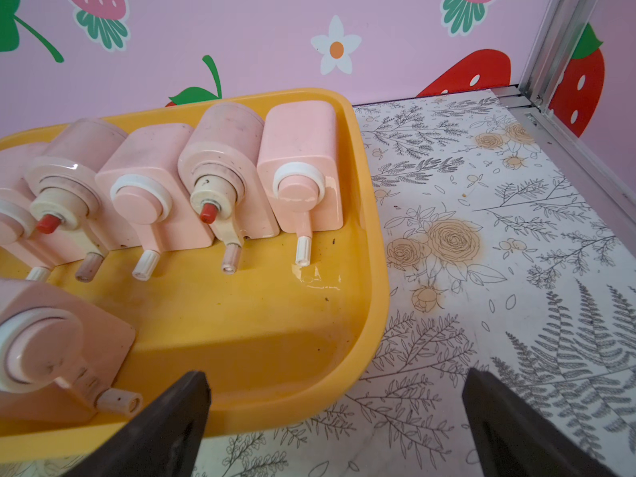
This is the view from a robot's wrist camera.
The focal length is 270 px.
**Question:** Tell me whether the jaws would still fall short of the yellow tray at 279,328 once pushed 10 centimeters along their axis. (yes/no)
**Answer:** No

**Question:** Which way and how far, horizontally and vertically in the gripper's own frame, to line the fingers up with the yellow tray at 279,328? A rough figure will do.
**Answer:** 0.04 meters left, 0.05 meters down

